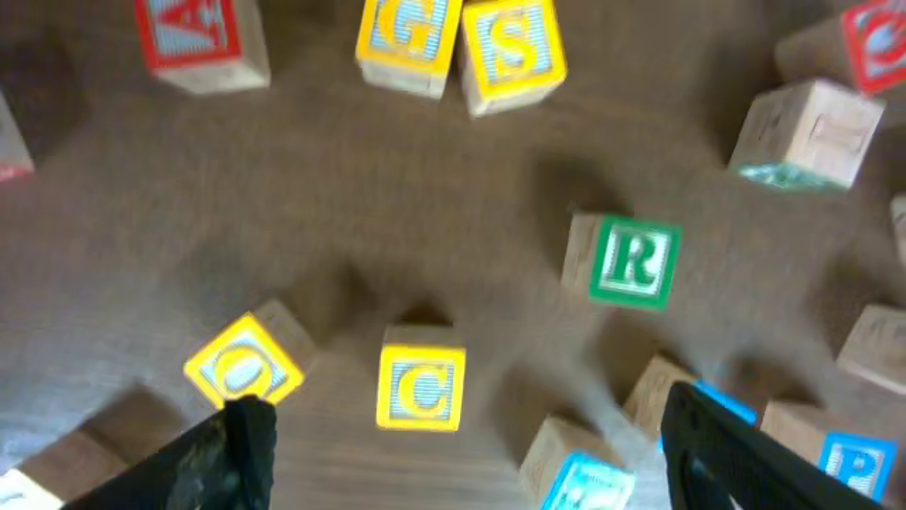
Moving the yellow-edged block at (406, 33) over to the plain wooden block at (872, 354) requires a horizontal shift in the frame to the right.
Carrying the plain wooden block at (872, 354) to the yellow block at (422, 370) means a horizontal move to the left in the frame.
The red-edged block at (203, 34) is offset from the yellow-edged block at (406, 33), in the camera's directions, by 2.6 inches to the left, 0.1 inches down and 0.1 inches back.
In image terms, the vertical direction the yellow-edged block at (406, 33) must move to reach the plain wooden block at (872, 354) is down.
